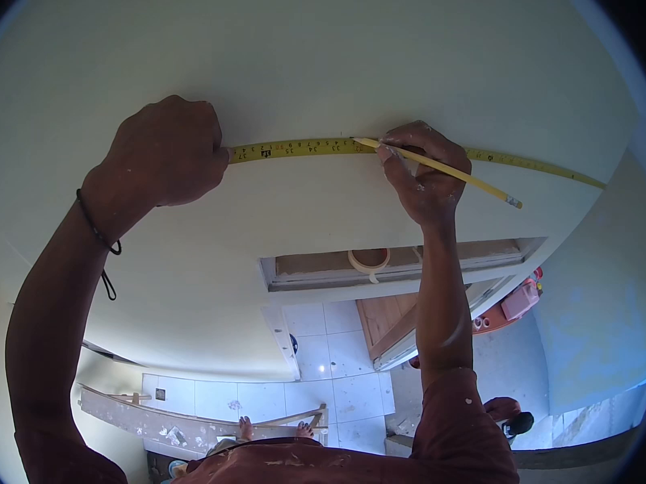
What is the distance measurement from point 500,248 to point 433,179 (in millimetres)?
601

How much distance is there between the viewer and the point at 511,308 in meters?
1.946

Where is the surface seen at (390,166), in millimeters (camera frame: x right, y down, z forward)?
(64, -71, 221)

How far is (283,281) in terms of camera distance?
0.532 meters

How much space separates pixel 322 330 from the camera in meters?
2.702

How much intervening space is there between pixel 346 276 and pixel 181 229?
0.358 metres

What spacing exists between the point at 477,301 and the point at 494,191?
94.3 centimetres

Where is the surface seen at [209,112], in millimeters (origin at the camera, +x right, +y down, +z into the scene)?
(-88, -104, 164)

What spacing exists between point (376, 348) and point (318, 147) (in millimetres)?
2480

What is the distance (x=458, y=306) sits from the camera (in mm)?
295

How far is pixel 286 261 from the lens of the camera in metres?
0.548

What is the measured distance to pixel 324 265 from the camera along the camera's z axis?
56.1cm

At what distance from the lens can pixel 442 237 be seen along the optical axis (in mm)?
264

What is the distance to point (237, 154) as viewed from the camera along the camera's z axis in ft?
0.798

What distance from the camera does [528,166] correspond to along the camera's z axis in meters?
0.292

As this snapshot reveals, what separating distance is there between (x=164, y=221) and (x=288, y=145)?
30.2 centimetres

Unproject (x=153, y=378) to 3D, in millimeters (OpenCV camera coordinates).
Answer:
(-2124, 1737, 2247)
